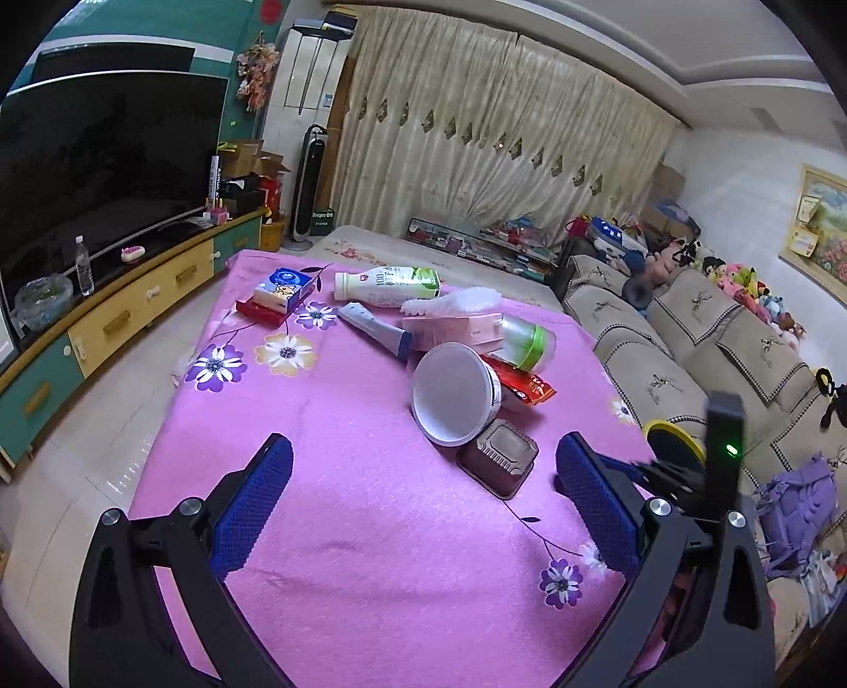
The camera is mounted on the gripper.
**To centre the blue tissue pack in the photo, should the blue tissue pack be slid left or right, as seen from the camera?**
right

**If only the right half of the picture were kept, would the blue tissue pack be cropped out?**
yes

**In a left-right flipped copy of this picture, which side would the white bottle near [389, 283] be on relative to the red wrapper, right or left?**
right

